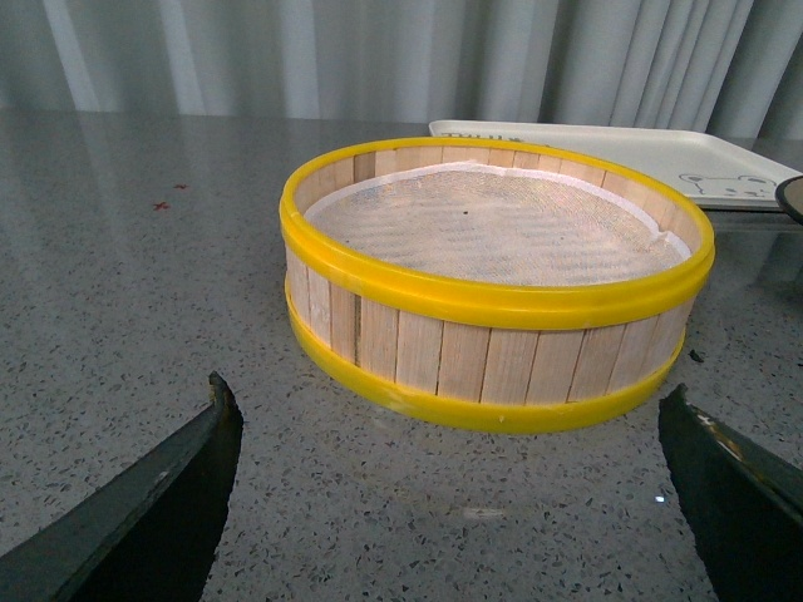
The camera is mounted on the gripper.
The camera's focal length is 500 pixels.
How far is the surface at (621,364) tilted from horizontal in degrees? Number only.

89

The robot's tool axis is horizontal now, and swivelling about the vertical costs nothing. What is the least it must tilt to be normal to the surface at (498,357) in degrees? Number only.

0

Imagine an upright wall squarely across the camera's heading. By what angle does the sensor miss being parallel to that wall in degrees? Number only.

31

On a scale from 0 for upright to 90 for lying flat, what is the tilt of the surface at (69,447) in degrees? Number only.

90

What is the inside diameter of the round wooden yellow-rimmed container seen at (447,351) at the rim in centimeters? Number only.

21

